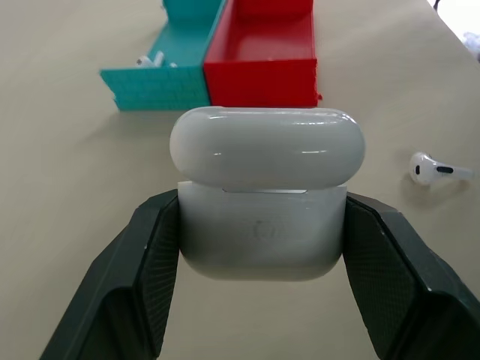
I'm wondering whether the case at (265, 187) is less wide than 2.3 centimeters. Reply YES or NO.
NO

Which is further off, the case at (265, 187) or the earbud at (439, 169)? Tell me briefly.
The earbud is the farther one.

